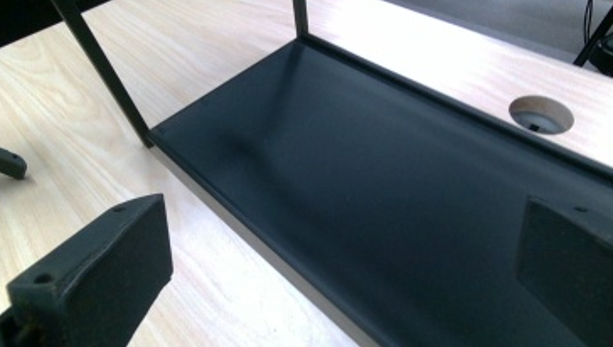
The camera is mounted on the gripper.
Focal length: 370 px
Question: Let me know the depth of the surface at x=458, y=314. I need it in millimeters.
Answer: 185 millimeters

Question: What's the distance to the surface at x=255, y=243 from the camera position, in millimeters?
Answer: 229 millimeters

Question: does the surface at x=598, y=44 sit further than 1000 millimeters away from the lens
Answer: No

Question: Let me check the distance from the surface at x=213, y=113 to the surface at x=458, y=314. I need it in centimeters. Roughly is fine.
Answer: 23 centimeters

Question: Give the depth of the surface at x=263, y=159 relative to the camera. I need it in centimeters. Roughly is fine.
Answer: 26 centimeters

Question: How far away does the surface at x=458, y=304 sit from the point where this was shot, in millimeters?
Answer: 188 millimeters

